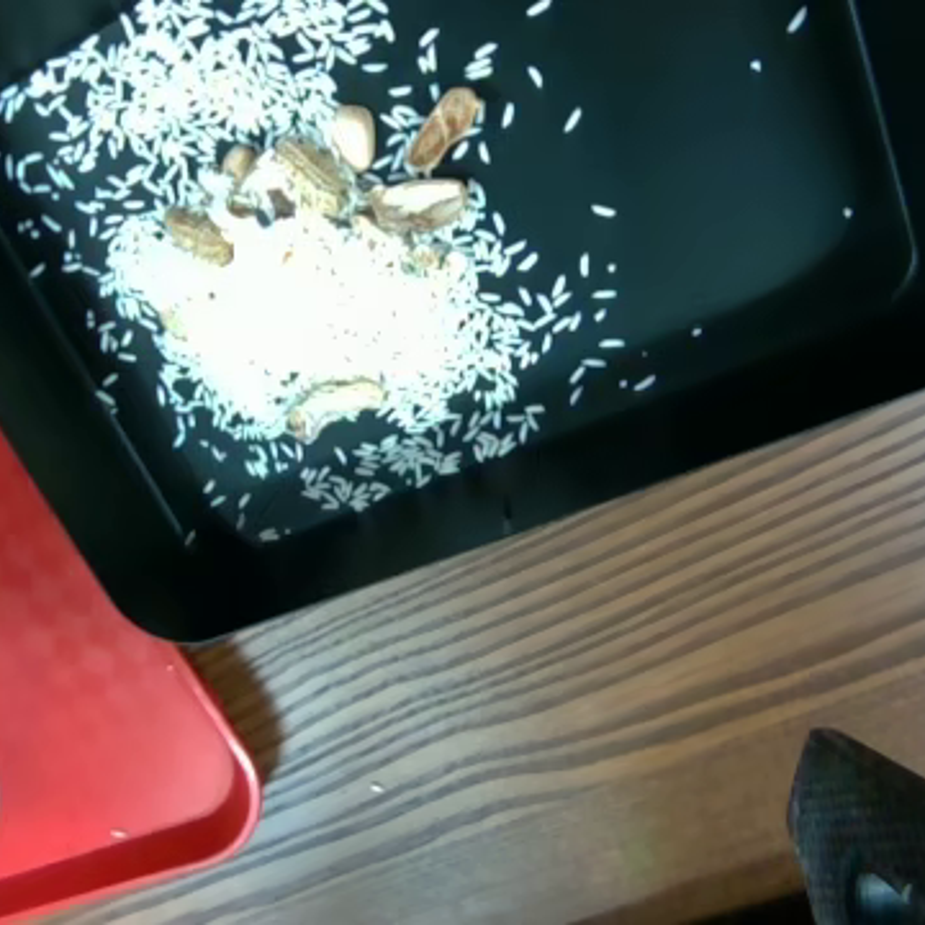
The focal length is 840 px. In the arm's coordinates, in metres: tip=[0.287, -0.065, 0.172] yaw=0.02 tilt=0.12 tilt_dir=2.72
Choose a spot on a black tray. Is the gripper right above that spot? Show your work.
Black tray: at (805, 312)
Going straight down, the gripper lands at: (458, 363)
Error right in the image ≈ 0.100 m
Error up in the image ≈ 0.020 m
Image right, in the arm's axes = (cos(yaw), sin(yaw)) = (cos(0.02), sin(0.02)) = (1.000, 0.020)
Image up, in the arm's axes = (-sin(yaw), cos(yaw)) = (-0.020, 1.000)
Move = error right × image right + error up × image up = 0.100 × (1.000, 0.020) + 0.020 × (-0.020, 1.000) = (0.100, 0.022) m
Target = tip + move = (0.287, -0.065) + (0.100, 0.022) = (0.387, -0.043) m
Length of the move = √(0.100² + 0.022²) = 0.102 m
Lined up (within 0.02 m)? 0.102 ≥ 0.02, so no
